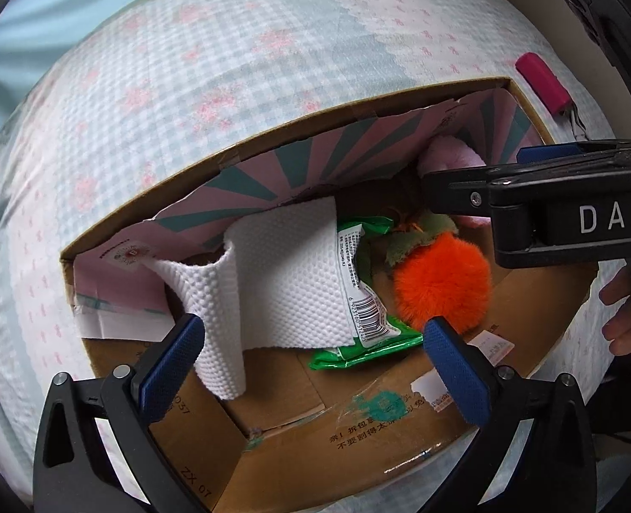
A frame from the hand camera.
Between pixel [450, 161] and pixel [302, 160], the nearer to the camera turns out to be pixel [302, 160].
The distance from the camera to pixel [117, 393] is 5.5 centimetres.
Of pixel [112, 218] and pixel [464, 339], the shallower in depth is pixel [112, 218].
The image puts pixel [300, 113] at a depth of 20.6 centimetres.
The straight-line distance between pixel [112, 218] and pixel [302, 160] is 10.3 centimetres.
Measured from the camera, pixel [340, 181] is 17.3 centimetres away.
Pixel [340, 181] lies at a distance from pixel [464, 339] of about 14.3 centimetres.
